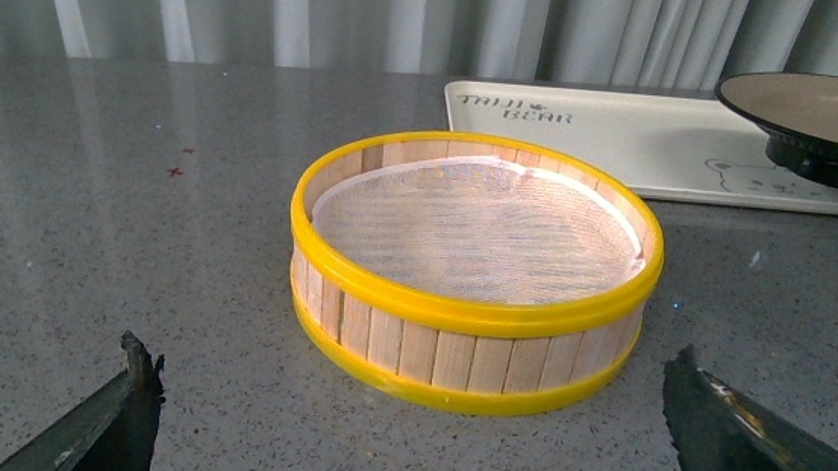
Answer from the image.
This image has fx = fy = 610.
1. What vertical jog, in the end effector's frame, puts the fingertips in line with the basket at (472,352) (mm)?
112 down
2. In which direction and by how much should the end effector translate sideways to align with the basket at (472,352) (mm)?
48 right
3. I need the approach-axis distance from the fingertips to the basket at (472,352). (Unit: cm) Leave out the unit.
14.6
